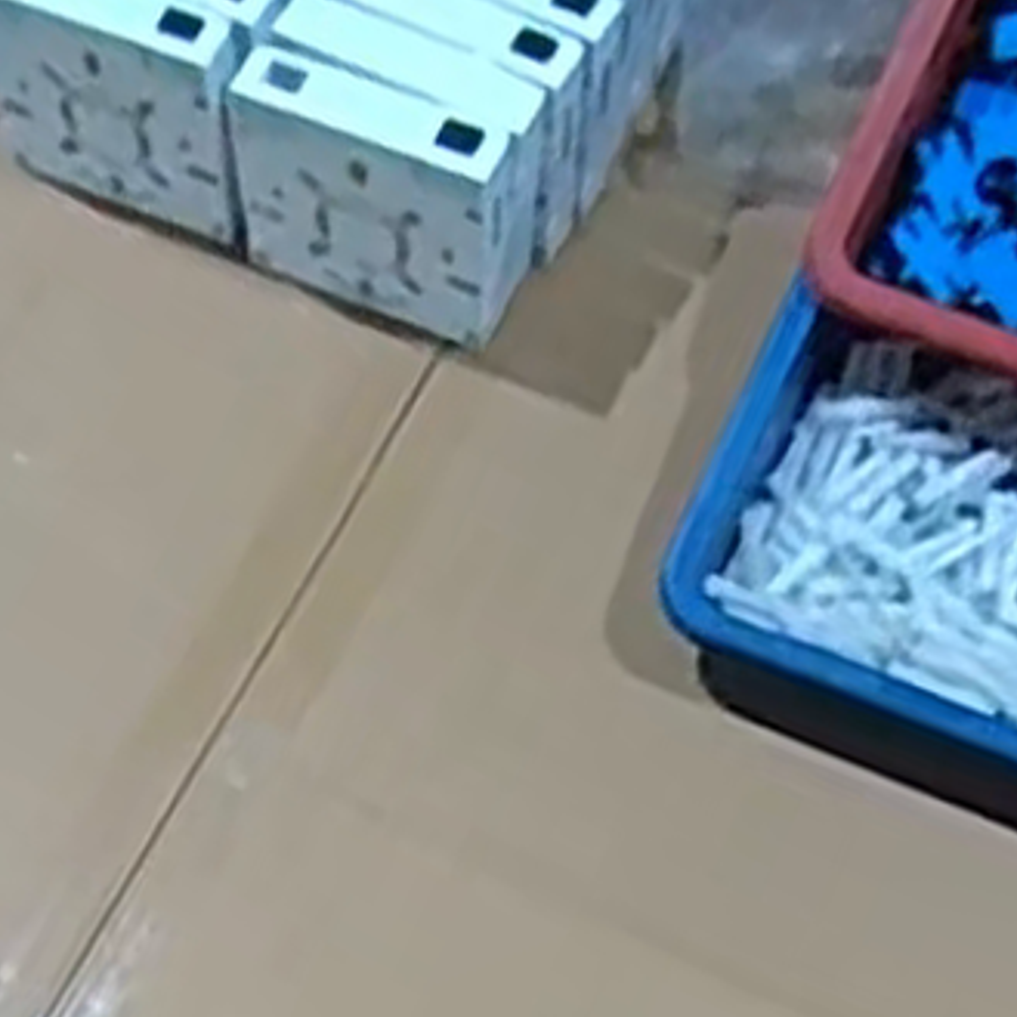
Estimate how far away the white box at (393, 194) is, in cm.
66.2
